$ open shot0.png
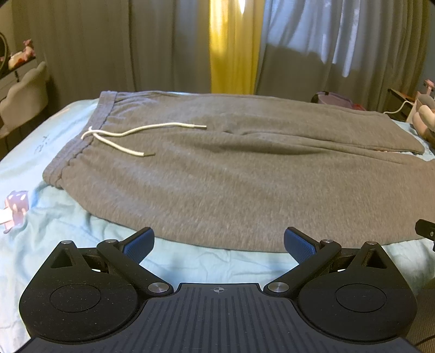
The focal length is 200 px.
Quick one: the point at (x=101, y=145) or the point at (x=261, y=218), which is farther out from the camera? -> the point at (x=101, y=145)
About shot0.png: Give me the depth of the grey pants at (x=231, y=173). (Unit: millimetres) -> roughly 302 mm
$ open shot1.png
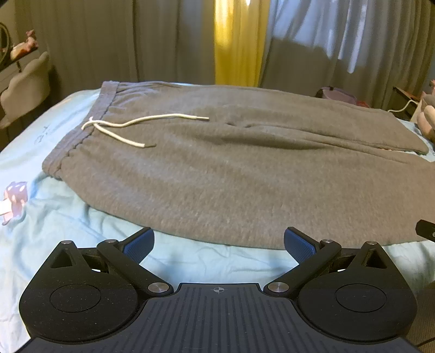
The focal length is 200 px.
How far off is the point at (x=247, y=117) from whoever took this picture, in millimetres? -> roughly 361 mm
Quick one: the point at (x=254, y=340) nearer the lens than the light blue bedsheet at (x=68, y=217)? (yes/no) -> yes
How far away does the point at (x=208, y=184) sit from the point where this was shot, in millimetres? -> roughly 273 mm
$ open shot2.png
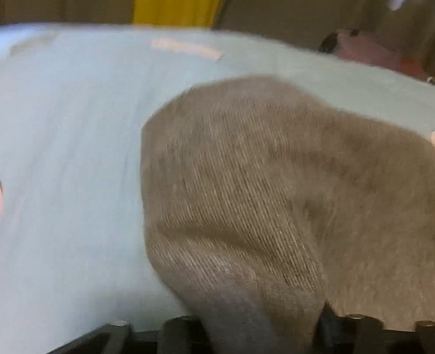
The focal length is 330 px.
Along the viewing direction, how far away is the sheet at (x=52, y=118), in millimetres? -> roughly 238 mm
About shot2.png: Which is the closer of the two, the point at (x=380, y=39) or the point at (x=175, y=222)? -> the point at (x=175, y=222)
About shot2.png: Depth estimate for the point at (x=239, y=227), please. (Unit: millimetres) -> roughly 115 mm
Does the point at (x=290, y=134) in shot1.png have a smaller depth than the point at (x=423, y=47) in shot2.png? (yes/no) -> yes
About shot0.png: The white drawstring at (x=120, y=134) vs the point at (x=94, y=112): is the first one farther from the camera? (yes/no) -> no
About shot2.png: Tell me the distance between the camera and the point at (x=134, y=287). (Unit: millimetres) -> roughly 165 mm
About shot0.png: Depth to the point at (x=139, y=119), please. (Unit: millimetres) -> roughly 389 mm
